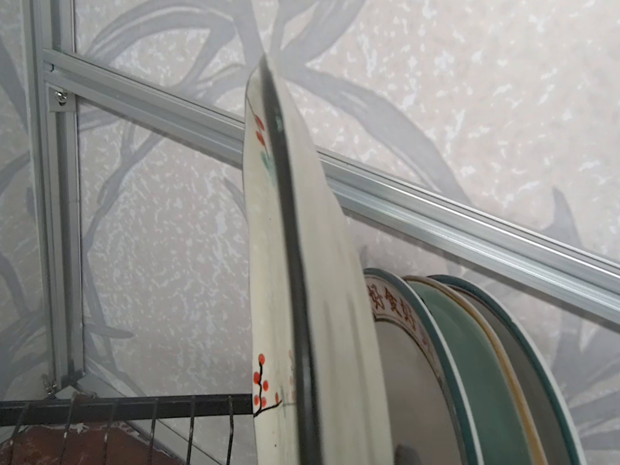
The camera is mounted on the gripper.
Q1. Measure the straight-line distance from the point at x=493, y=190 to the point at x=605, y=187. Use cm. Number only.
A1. 7.4

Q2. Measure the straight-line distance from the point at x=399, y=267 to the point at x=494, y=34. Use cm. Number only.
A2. 18.5

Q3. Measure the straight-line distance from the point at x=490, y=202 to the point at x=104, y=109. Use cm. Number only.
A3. 41.7

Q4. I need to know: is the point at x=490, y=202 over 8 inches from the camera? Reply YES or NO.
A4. YES

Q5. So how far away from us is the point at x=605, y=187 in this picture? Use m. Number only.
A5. 0.256

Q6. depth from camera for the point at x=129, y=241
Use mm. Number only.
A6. 521

